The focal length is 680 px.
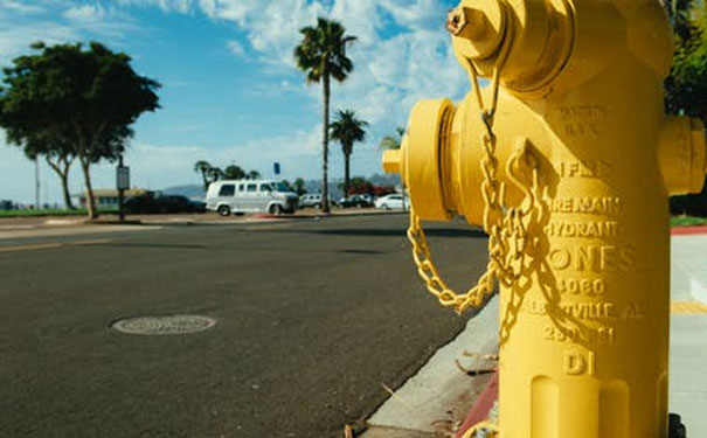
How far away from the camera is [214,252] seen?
42.7ft

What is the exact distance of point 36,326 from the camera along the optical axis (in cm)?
595

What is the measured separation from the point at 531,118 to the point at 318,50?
4024 centimetres

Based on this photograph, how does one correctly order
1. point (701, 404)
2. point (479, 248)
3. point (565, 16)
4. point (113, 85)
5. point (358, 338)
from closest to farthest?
point (565, 16), point (701, 404), point (358, 338), point (479, 248), point (113, 85)

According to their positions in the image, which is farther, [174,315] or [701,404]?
[174,315]

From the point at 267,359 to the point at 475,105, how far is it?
3465 millimetres

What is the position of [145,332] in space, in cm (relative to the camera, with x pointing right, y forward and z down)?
(-176, 576, 96)

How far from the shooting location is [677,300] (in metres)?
6.40

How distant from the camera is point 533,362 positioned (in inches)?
70.7

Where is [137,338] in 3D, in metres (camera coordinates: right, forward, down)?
(-1.76, 5.54, 0.97)

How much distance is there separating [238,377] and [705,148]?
335 cm

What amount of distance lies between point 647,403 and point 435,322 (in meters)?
4.45

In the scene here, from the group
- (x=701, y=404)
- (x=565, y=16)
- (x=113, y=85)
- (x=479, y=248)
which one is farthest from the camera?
(x=113, y=85)

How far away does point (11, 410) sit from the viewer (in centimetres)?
375

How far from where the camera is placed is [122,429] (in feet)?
11.5

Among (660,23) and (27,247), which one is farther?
(27,247)

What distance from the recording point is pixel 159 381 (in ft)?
14.3

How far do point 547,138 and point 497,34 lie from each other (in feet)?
1.18

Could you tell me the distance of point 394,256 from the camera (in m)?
12.3

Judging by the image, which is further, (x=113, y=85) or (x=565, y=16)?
(x=113, y=85)

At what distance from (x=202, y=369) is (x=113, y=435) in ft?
4.00

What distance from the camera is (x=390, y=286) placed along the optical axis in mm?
8453

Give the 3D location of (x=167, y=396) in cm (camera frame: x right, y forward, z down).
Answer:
(-111, 404, 106)
